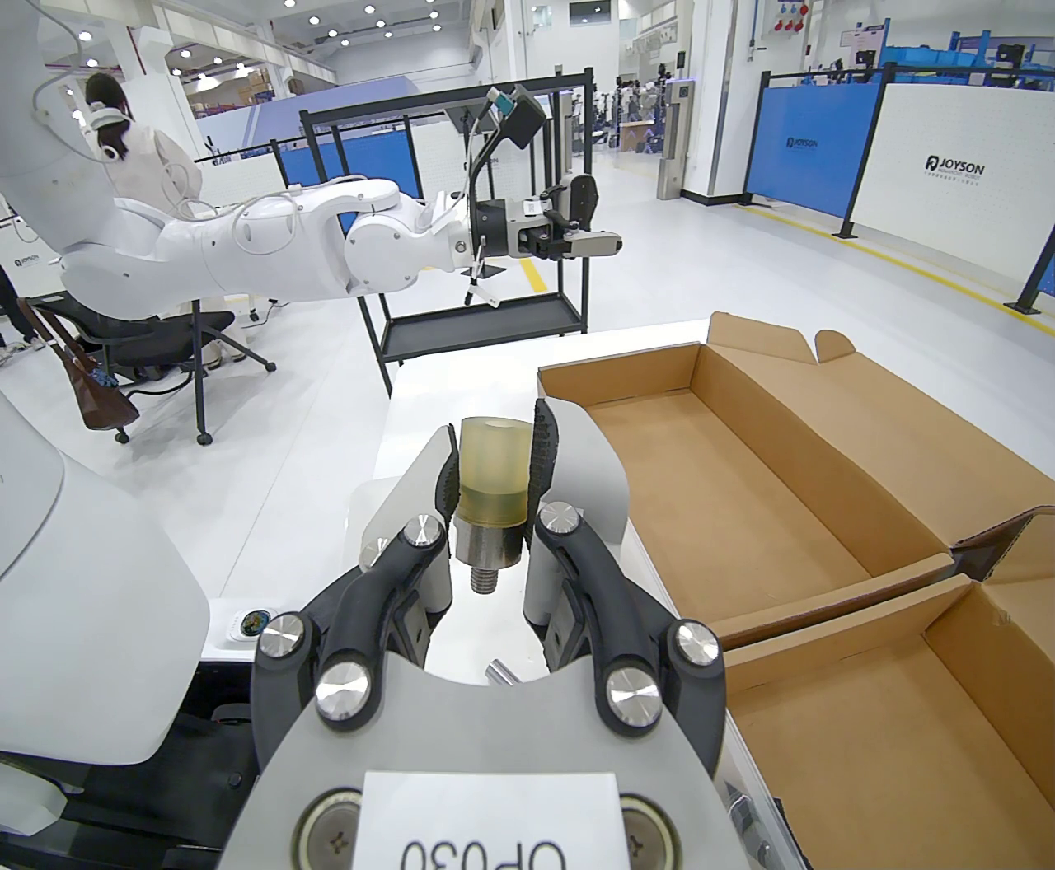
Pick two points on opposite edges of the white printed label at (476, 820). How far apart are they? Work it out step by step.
True size ~ 3.2 cm
Endpoints: (359, 820), (621, 820)
Apparent size = 621 - 359 = 262 px
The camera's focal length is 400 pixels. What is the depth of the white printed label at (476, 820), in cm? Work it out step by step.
Depth = focal length * true size / apparent size = 400 * 3.2 / 262 = 4.9 cm
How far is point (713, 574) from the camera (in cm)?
33.1
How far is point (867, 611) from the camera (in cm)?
23.8
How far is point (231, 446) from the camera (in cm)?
168.7
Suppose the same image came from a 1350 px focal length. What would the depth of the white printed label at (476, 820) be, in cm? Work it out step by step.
Depth = focal length * true size / apparent size = 1350 * 3.2 / 262 = 16.5 cm
